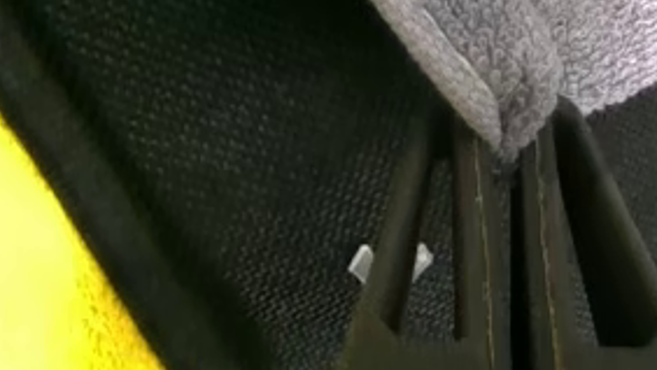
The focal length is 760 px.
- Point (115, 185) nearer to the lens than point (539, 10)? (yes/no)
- yes
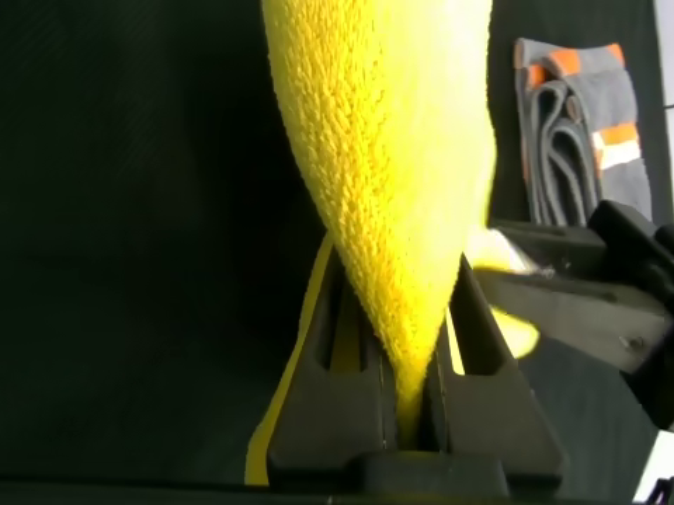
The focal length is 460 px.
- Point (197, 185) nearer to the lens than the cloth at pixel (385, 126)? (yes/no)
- no
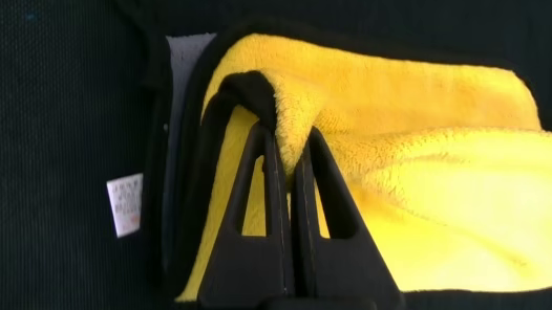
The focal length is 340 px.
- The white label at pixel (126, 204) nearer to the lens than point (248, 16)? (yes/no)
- yes
